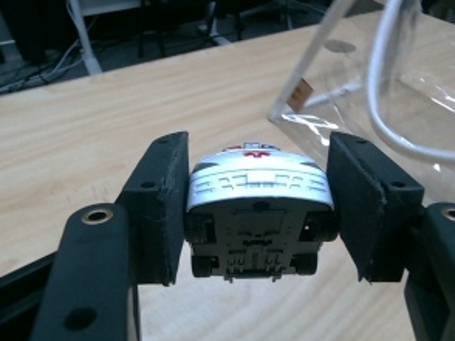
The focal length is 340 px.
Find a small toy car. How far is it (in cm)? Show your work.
Location: (260, 222)
Opposite edges: (187, 214), (332, 209)
Size in the image = √((332 - 187)² + (214 - 209)²) = 145 px
Actual size ≈ 4.1 cm
Depth = focal length × actual size / size in the image = 340 × 4.1 / 145 = 9.6 cm
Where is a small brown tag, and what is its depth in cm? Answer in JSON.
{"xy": [302, 90], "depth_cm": 32.0}
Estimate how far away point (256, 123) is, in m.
0.358
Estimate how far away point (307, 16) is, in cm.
234.6
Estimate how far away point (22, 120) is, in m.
0.357
